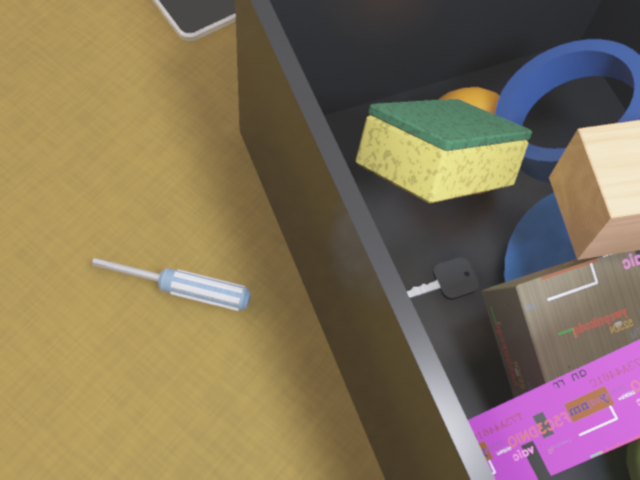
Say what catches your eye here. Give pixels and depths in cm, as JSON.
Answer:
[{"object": "sponge", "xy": [441, 148], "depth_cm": 43.2}]

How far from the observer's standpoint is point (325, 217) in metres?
0.445

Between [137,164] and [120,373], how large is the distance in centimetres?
15.6

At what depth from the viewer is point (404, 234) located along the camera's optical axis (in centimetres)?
58.4

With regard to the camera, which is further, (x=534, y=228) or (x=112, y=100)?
(x=112, y=100)

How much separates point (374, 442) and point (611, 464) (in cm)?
15.3

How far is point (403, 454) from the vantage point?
1.461 feet

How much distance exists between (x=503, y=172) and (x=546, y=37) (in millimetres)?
213

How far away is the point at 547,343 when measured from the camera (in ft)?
1.488

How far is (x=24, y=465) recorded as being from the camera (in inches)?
19.69

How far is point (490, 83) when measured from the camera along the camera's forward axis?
648 millimetres

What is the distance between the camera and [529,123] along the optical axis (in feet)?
2.078

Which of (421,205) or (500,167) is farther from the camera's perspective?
(421,205)

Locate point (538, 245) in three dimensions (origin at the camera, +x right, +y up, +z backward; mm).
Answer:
(152, -4, -575)

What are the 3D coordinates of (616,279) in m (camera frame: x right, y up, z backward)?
(0.171, -0.023, -0.474)

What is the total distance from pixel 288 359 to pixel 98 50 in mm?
289

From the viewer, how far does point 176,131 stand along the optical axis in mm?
612

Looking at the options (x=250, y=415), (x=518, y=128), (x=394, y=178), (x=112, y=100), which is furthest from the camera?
(x=112, y=100)
